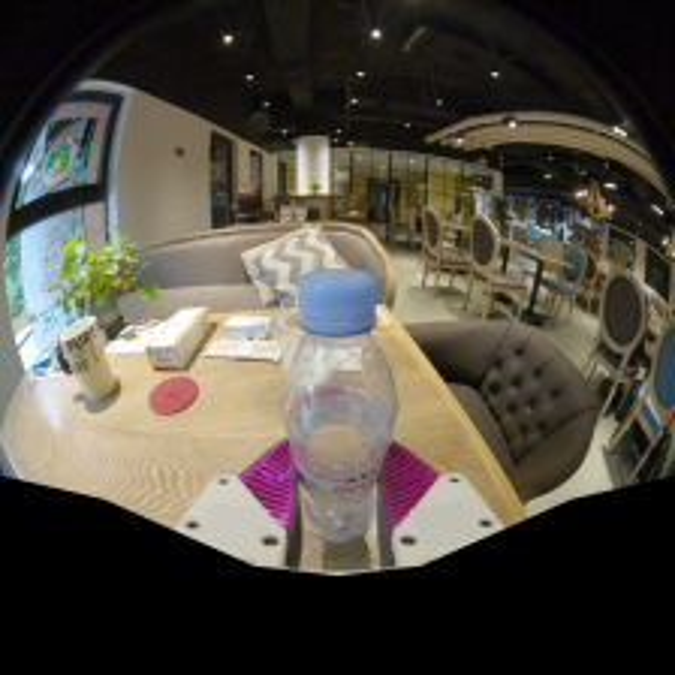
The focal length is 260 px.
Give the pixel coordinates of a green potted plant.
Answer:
(97, 278)

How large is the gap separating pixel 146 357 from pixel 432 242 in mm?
2917

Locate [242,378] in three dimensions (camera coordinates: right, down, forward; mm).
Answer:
(-153, 66, 393)

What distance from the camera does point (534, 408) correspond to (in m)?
0.522

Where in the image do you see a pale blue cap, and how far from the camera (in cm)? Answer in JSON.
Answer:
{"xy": [339, 302], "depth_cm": 7.9}

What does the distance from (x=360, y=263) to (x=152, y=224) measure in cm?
197.2

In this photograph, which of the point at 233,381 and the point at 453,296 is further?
the point at 453,296

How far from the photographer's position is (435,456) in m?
0.268

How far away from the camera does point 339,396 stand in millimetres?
86

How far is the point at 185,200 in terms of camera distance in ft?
7.550

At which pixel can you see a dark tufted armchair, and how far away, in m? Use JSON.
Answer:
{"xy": [519, 387], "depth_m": 0.596}

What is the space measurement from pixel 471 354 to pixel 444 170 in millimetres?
6534

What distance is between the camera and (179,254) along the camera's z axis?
1.353 metres

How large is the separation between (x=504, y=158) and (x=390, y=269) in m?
6.522

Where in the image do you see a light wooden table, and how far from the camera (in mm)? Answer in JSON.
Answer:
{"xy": [152, 447], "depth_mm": 249}

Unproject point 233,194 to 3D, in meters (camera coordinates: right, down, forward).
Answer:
(-1.857, -2.490, 3.870)

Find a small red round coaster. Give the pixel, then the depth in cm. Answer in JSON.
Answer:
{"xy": [173, 393], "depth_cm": 34.6}

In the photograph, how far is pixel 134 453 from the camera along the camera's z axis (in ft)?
0.762

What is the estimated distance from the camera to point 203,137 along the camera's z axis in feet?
7.494

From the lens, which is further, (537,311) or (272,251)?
(537,311)

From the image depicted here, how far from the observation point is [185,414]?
0.312 m

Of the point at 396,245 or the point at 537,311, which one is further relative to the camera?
the point at 396,245
